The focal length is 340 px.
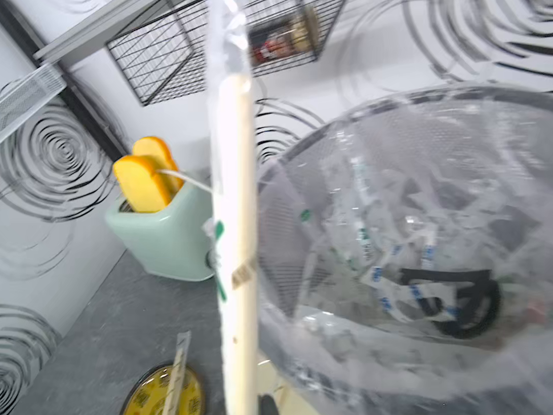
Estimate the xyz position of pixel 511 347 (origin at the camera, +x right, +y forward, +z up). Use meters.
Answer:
(0.093, 0.144, -0.052)

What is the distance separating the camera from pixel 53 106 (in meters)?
0.76

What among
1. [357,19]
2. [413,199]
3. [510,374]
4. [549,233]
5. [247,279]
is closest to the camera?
[247,279]

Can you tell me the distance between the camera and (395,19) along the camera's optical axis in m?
0.48

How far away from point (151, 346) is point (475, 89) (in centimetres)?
57.3

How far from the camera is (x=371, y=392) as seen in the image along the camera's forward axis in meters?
0.14

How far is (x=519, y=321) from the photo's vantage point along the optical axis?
256mm

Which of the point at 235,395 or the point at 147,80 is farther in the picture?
the point at 147,80

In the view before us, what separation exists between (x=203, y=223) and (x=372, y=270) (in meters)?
0.34

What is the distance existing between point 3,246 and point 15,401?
0.31 metres

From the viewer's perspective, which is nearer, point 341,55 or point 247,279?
point 247,279

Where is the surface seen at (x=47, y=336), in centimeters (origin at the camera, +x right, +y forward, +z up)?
(-52.5, 71.8, -27.5)

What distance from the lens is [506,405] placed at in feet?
0.42

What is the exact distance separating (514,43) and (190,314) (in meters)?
0.60

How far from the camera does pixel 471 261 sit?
0.30 m

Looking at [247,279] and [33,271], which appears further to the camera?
[33,271]

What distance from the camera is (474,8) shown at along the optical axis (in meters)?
0.45

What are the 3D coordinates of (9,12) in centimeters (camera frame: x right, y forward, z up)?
(-55.9, 67.0, 37.9)

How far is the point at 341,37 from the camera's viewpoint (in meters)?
0.52

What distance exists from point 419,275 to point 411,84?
32.4cm

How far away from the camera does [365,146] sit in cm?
30.9

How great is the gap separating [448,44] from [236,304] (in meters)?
0.53

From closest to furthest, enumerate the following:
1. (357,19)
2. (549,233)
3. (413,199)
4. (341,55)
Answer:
(549,233) → (413,199) → (357,19) → (341,55)
